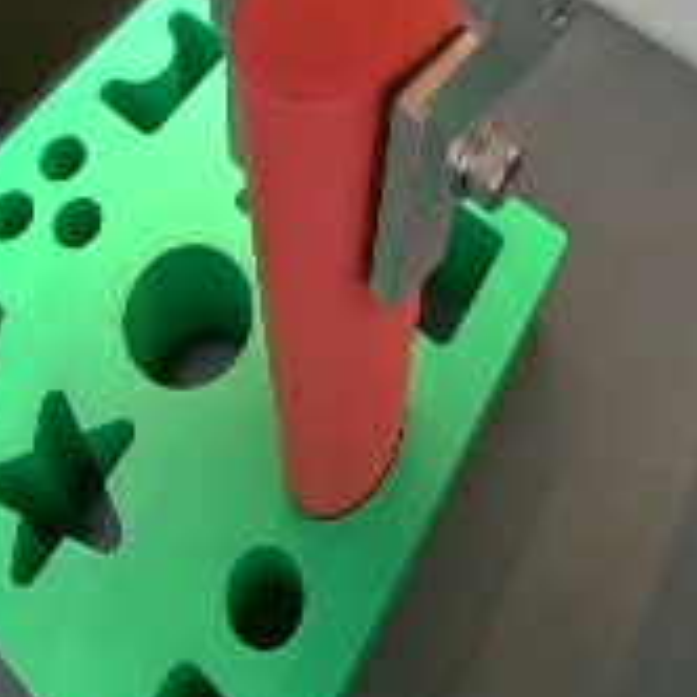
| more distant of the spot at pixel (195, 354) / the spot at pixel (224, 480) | The spot at pixel (195, 354) |
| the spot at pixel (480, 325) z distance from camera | 0.261 meters |
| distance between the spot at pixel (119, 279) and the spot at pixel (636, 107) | 0.293 meters |
